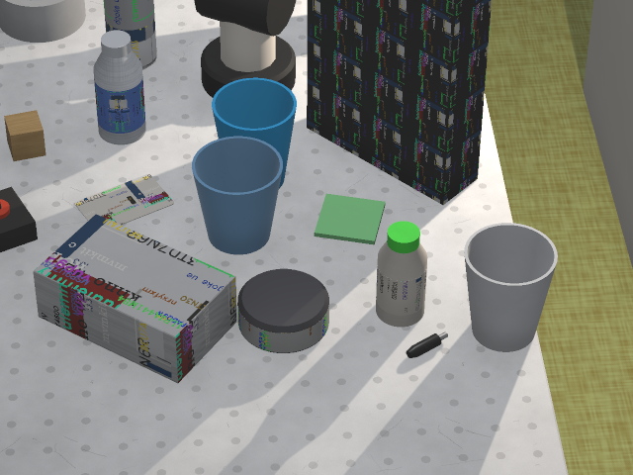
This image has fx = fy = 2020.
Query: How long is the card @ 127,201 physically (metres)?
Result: 0.08 meters
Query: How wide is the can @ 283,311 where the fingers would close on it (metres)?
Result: 0.08 meters
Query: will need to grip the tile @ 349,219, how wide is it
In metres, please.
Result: 0.06 meters
